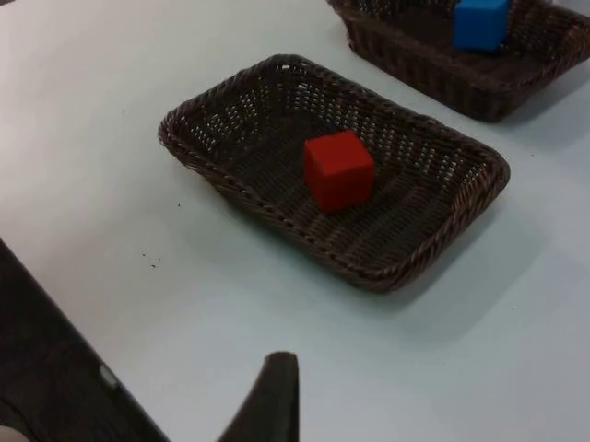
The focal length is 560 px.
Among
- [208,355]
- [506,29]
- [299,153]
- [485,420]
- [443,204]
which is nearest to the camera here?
[485,420]

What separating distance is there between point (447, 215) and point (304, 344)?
0.599 ft

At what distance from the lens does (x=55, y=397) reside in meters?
1.251

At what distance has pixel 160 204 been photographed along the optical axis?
557mm

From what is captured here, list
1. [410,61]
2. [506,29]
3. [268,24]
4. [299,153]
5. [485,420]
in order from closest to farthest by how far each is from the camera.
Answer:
[485,420] → [299,153] → [410,61] → [506,29] → [268,24]

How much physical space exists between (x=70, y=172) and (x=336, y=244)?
0.297 m

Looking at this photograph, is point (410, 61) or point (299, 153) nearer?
point (299, 153)

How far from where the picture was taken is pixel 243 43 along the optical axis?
2.484 feet

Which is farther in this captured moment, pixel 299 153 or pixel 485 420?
pixel 299 153

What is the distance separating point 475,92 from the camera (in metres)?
0.587

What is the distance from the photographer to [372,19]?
647 millimetres

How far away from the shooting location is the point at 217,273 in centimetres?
49.8

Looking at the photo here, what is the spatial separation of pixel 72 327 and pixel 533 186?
0.447 m

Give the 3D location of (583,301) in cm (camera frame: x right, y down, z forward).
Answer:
(23.8, 5.3, 46.8)

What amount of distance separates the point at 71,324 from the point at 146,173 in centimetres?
18.7

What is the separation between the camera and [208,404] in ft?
1.362

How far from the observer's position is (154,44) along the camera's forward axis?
761 millimetres

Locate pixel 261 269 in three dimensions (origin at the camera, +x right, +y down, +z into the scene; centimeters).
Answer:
(-2.9, 2.9, 49.9)

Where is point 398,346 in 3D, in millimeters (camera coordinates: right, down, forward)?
(83, 86, 443)

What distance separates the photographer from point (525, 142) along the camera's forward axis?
1.988 feet

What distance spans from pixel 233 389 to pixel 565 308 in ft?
0.905

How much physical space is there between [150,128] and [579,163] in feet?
1.510

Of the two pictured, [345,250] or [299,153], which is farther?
[299,153]
